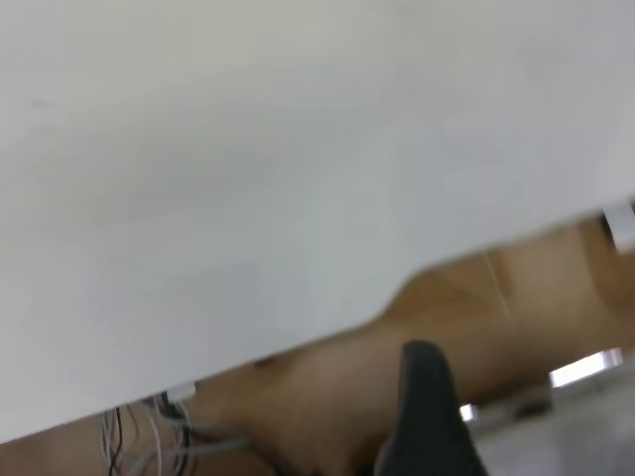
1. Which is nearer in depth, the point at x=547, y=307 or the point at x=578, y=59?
The point at x=578, y=59.
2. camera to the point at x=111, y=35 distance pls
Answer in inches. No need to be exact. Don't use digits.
Nineteen inches.
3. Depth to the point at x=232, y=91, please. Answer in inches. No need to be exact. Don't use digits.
Nineteen inches.
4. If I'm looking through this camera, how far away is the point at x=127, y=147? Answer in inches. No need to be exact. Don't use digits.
Eighteen inches.
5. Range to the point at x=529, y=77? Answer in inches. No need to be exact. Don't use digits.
Nineteen inches.
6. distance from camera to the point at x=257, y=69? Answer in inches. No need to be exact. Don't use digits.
Nineteen inches.
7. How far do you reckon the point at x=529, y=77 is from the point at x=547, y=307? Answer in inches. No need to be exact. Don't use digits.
Twenty-nine inches.
